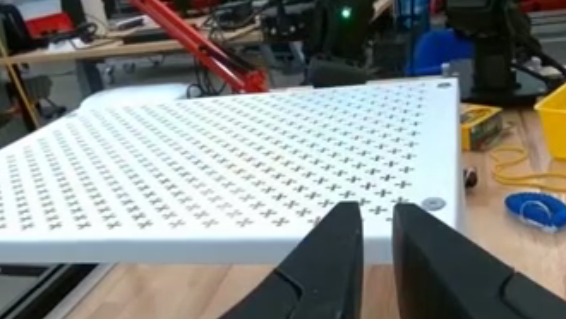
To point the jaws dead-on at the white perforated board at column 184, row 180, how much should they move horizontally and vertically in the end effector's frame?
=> 8.8cm left / 6.9cm down
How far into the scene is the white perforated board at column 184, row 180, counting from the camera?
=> 29.8cm
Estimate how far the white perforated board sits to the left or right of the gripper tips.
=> 8.8cm left
